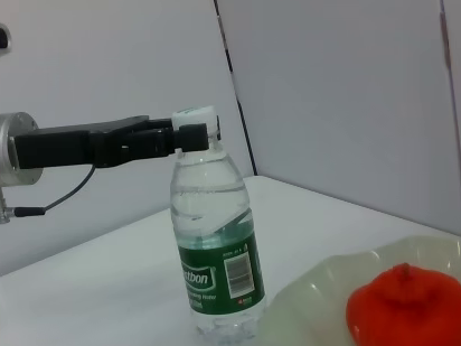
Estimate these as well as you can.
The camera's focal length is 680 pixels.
[request] Roughly how long would you say the bottle @ (x=214, y=226) is? Answer in a sentence.
[reply] The true length of the bottle @ (x=214, y=226), not its pixel size, is 18.2 centimeters.
[request] What width must the gripper clear to close on the bottle @ (x=214, y=226)? Answer in a sentence.
[reply] The bottle @ (x=214, y=226) measures 5.9 centimeters across.
[request] How far off is the bottle @ (x=214, y=226) from whoever took this picture? Answer in a sentence.
[reply] From where the picture was taken, the bottle @ (x=214, y=226) is about 49.5 centimeters away.
